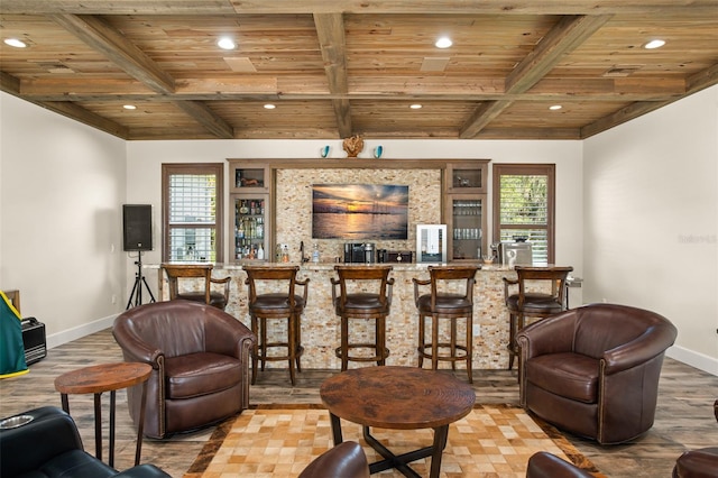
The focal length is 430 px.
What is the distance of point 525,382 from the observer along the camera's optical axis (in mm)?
3285

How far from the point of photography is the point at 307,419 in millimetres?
3166

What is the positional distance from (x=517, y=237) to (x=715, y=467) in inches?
216

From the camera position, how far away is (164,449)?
109 inches

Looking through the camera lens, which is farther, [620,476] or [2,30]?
[2,30]

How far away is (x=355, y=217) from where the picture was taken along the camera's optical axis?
22.6 feet

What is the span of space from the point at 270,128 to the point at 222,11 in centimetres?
400

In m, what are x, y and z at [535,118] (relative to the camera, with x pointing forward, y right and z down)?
(6.27, 2.58, -1.76)

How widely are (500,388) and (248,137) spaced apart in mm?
5290

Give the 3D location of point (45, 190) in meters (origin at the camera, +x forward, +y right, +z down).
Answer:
(5.16, -3.77, -0.59)

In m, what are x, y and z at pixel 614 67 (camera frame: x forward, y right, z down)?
(4.40, 2.62, -1.75)

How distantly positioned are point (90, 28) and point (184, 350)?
2540 mm

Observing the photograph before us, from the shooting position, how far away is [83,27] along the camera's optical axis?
320 cm

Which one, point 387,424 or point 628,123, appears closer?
point 387,424

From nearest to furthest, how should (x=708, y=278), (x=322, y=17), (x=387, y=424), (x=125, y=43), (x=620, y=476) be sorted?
(x=387, y=424) < (x=620, y=476) < (x=322, y=17) < (x=125, y=43) < (x=708, y=278)

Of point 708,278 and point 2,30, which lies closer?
point 2,30

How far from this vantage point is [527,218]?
7008 millimetres

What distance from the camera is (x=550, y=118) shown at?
627cm

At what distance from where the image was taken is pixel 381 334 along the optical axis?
3998 mm

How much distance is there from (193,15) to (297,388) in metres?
3.15

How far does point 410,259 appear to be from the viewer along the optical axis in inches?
270

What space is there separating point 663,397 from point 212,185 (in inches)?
254

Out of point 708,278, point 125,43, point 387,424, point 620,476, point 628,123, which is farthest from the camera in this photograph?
point 628,123
